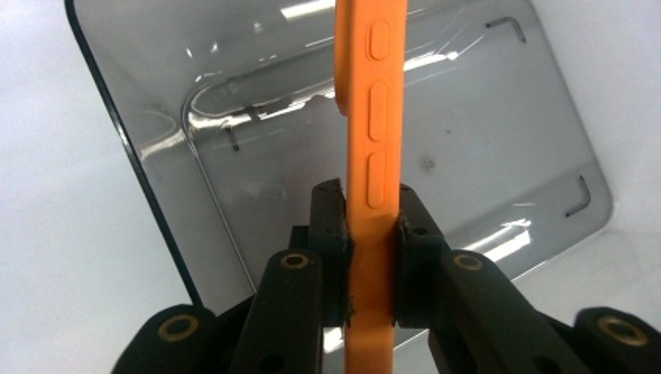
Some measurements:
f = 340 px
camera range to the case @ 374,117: 7.8 centimeters.
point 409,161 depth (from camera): 18.9 centimeters.
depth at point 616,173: 22.0 centimeters.
